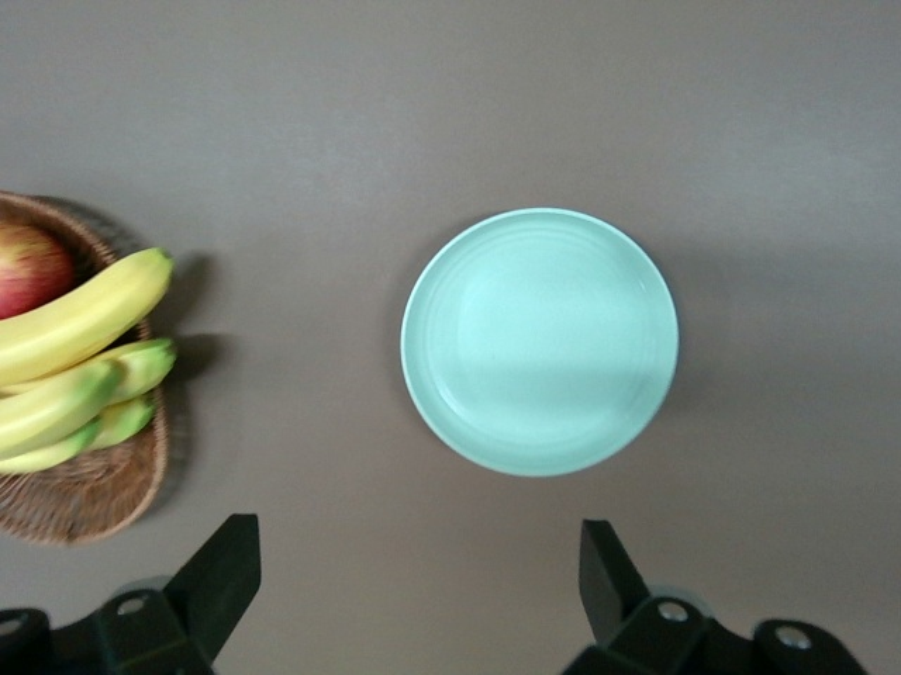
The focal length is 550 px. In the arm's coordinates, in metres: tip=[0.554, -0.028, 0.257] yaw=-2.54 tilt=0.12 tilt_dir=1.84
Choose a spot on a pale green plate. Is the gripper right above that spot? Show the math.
Pale green plate: at (539, 342)
Going straight down, the gripper lands at: (454, 356)
Gap right in the picture ~ 0.064 m
Gap up in the picture ~ 0.010 m
Picture right, in the arm's axes = (cos(yaw), sin(yaw)) = (cos(-2.54), sin(-2.54)) = (-0.824, -0.566)
Picture up, in the arm's axes = (-sin(yaw), cos(yaw)) = (0.566, -0.824)
Move = gap right * picture right + gap up * picture up = 0.064 * (-0.824, -0.566) + 0.010 * (0.566, -0.824) = (-0.047, -0.044) m
New position = tip + move = (0.554, -0.028) + (-0.047, -0.044) = (0.507, -0.072) m
Length of the move = sqrt((-0.047)**2 + (-0.044)**2) = 0.064 m
Lined up (within 0.02 m)? 0.064 >= 0.02, so no
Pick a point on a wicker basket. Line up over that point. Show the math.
Wicker basket: at (85, 492)
Going straight down, the gripper lands at: (454, 356)
Gap right in the picture ~ -0.314 m
Gap up in the picture ~ -0.115 m
Picture right, in the arm's axes = (cos(yaw), sin(yaw)) = (cos(-2.54), sin(-2.54)) = (-0.824, -0.566)
Picture up, in the arm's axes = (-sin(yaw), cos(yaw)) = (0.566, -0.824)
Move = gap right * picture right + gap up * picture up = -0.314 * (-0.824, -0.566) + (-0.115) * (0.566, -0.824) = (0.194, 0.272) m
New position = tip + move = (0.554, -0.028) + (0.194, 0.272) = (0.748, 0.244) m
Length of the move = sqrt(0.194**2 + 0.272**2) = 0.334 m
Lined up already (within 0.02 m)? 0.334 >= 0.02, so no
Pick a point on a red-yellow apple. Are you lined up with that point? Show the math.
Red-yellow apple: at (28, 267)
Going straight down, the gripper lands at: (454, 356)
Gap right in the picture ~ -0.280 m
Gap up in the picture ~ 0.077 m
Picture right, in the arm's axes = (cos(yaw), sin(yaw)) = (cos(-2.54), sin(-2.54)) = (-0.824, -0.566)
Picture up, in the arm's axes = (-sin(yaw), cos(yaw)) = (0.566, -0.824)
Move = gap right * picture right + gap up * picture up = -0.280 * (-0.824, -0.566) + 0.077 * (0.566, -0.824) = (0.274, 0.095) m
New position = tip + move = (0.554, -0.028) + (0.274, 0.095) = (0.828, 0.067) m
Length of the move = sqrt(0.274**2 + 0.095**2) = 0.290 m
Lined up (within 0.02 m)? 0.290 >= 0.02, so no
